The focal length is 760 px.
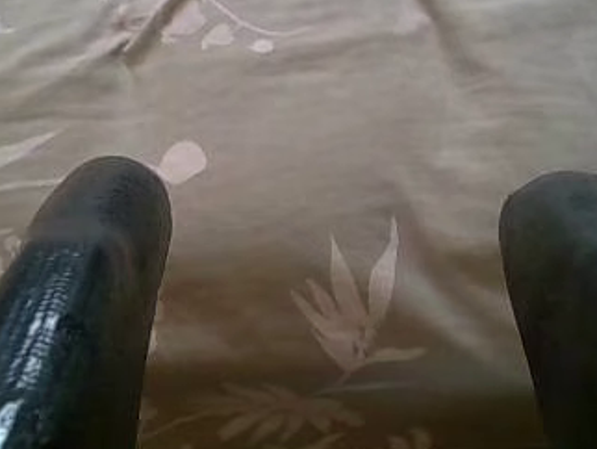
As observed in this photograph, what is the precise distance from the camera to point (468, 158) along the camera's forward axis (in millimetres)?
313

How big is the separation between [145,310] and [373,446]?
35.2cm

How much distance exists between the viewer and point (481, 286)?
307mm

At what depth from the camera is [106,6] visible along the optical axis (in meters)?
0.354

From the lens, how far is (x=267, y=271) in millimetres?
311

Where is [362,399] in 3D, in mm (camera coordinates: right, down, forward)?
(29, 81, 353)

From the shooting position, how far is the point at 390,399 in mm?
350

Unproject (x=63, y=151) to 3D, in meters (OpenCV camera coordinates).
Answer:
(-0.106, -0.033, 0.330)

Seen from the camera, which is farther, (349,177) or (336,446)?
(336,446)

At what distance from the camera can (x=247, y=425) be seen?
15.45 inches

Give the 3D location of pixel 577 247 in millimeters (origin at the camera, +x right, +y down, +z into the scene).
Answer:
(29, 2, 80)

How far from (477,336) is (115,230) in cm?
25.1

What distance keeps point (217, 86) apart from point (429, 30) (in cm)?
10.0

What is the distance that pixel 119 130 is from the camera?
1.089ft

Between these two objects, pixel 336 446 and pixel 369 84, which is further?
pixel 336 446

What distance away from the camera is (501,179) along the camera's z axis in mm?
310

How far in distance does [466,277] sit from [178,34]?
172 millimetres

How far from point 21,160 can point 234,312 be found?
0.119m

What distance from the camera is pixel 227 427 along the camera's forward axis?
1.283 ft

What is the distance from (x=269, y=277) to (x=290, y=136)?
0.062 meters

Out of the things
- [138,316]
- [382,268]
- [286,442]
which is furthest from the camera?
[286,442]

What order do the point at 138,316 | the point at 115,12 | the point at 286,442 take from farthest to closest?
the point at 286,442 > the point at 115,12 > the point at 138,316

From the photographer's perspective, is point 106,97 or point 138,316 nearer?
point 138,316
